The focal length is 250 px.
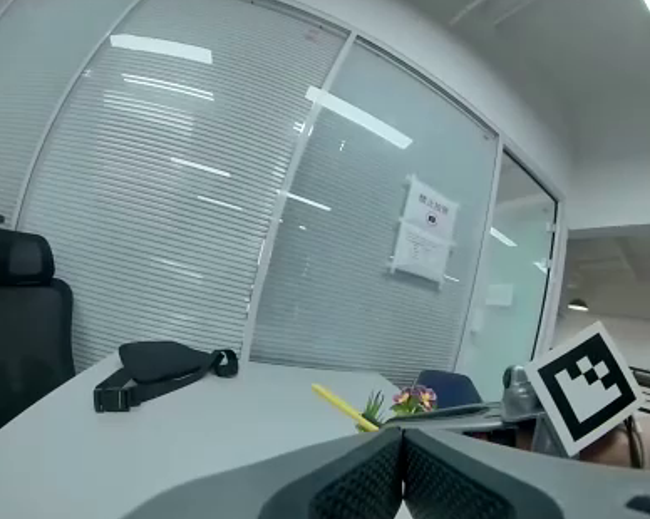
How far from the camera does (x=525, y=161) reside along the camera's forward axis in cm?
142.6

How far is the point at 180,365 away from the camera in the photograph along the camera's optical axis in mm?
660

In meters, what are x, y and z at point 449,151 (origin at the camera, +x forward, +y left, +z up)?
(1.259, -0.647, 0.623)

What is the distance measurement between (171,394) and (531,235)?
7.181ft

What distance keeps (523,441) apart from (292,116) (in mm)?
1221

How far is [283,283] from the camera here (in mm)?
1004

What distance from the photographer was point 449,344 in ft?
3.890

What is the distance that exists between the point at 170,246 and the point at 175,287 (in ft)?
0.466

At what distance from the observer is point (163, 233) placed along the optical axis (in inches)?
35.56

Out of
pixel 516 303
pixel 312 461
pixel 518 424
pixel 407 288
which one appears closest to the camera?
pixel 312 461

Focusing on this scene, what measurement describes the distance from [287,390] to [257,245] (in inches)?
21.06

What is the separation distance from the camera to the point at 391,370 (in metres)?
1.086

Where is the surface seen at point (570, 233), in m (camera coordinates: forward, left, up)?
(1.574, -2.082, 0.338)

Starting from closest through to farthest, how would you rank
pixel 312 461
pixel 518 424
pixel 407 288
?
pixel 312 461, pixel 518 424, pixel 407 288

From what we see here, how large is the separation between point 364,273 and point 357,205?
29.9cm

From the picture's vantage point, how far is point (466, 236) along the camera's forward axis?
125.1 cm

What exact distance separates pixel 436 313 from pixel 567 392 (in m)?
1.178

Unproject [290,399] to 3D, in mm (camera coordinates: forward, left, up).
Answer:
(663, 114, -390)

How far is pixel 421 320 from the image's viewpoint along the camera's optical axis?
1148mm

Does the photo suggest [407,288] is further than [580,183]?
No

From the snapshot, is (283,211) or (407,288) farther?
(407,288)

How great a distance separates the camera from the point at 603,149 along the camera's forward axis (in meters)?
1.382

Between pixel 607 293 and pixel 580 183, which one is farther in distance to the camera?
pixel 607 293
